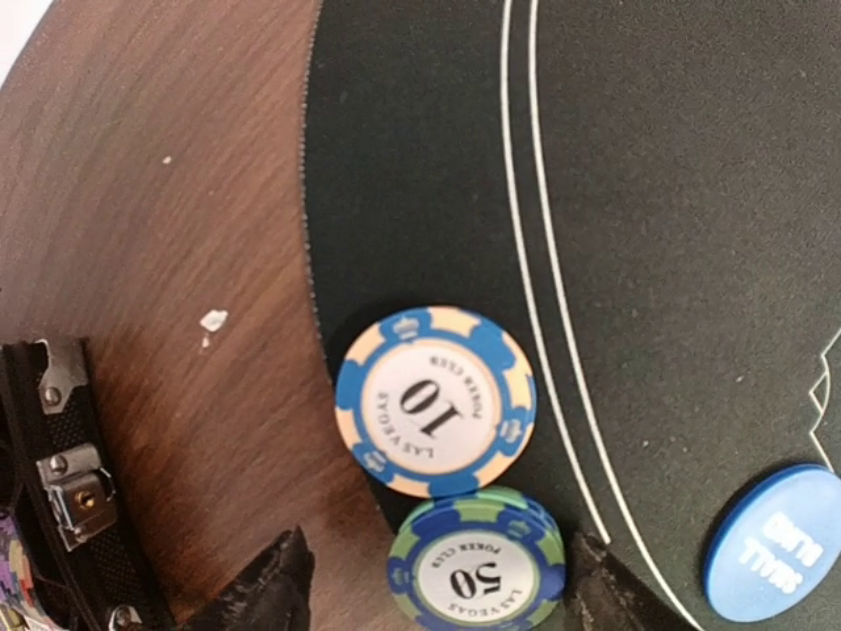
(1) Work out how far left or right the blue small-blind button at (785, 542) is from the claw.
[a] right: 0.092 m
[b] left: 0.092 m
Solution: a
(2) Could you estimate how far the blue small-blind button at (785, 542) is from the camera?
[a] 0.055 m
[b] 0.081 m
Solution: b
